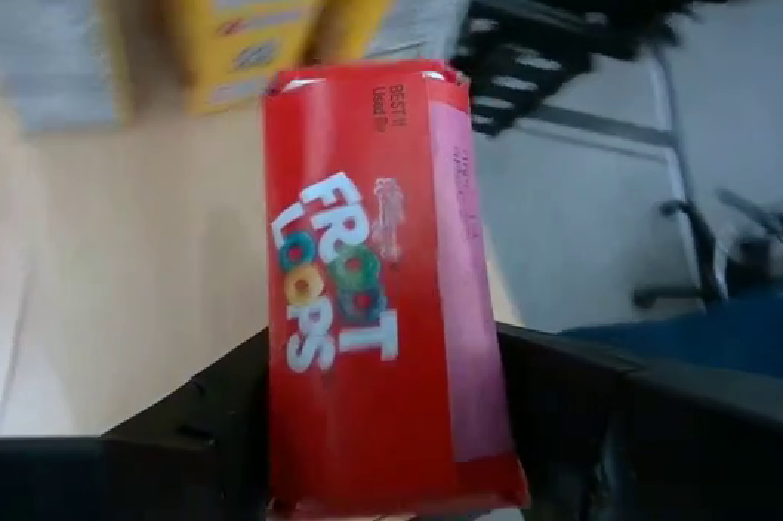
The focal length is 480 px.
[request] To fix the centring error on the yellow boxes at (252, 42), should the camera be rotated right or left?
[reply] left
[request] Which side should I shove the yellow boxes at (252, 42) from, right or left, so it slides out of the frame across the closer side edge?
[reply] right
